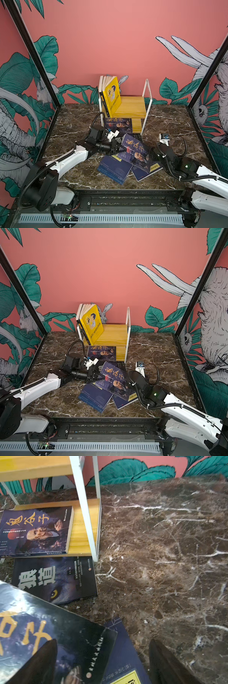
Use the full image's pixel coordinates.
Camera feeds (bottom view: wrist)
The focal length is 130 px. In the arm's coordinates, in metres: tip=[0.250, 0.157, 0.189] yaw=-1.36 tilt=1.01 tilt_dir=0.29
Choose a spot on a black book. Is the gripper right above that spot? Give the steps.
Black book: at (55, 578)
Going straight down, the gripper lands at: (108, 650)
Error right in the picture ≈ -0.132 m
Error up in the picture ≈ 0.149 m
Picture right, in the arm's axes = (cos(yaw), sin(yaw)) = (cos(-1.36), sin(-1.36)) = (0.209, -0.978)
Picture up, in the arm's axes = (-sin(yaw), cos(yaw)) = (0.978, 0.209)
Move = error right × picture right + error up × picture up = -0.132 × (0.209, -0.978) + 0.149 × (0.978, 0.209) = (0.118, 0.160) m
Goal = tip + move = (0.250, 0.157) + (0.118, 0.160) = (0.368, 0.317) m
Length of the move = √(0.118² + 0.160²) = 0.199 m
Lined up (within 0.02 m)? 0.199 ≥ 0.02, so no
